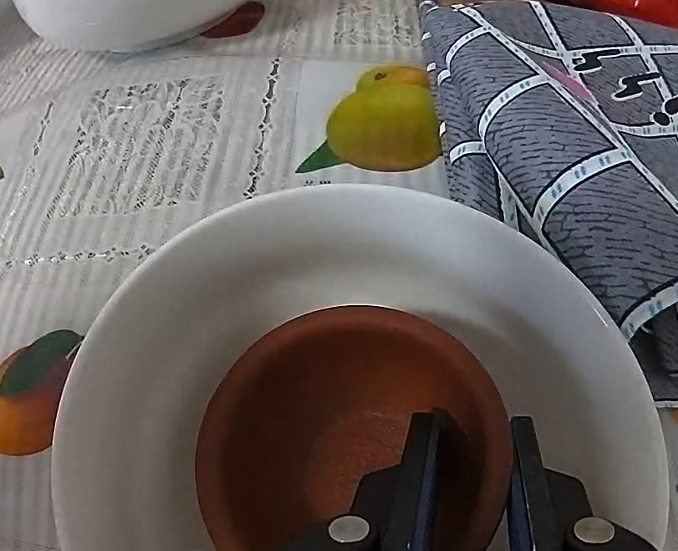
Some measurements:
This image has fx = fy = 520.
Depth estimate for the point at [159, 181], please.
Roughly 20.7 cm.
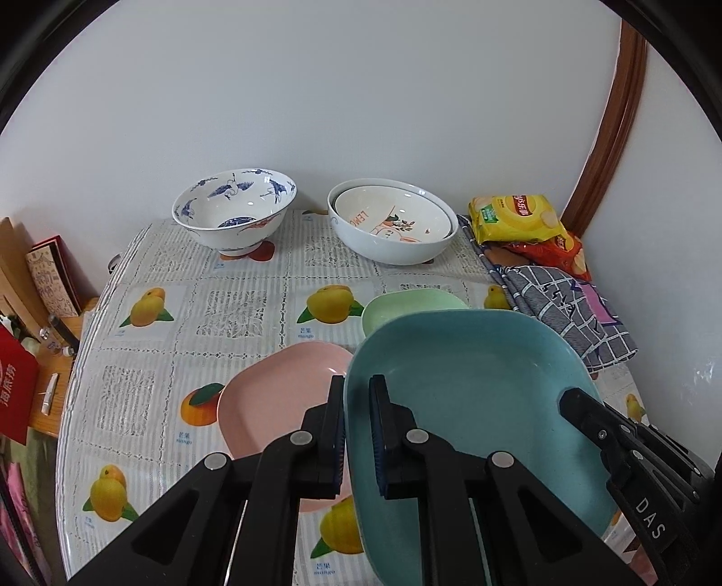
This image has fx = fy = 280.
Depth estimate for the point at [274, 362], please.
Roughly 25.0 cm.
